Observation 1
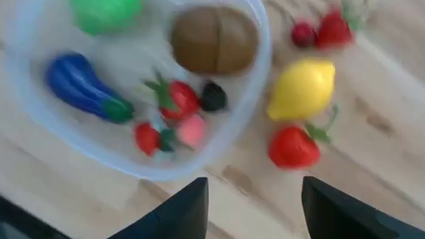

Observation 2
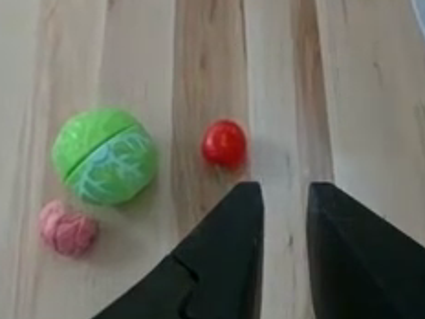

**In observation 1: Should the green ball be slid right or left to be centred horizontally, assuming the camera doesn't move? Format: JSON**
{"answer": "right"}

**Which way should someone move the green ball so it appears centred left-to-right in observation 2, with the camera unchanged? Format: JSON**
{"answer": "right"}

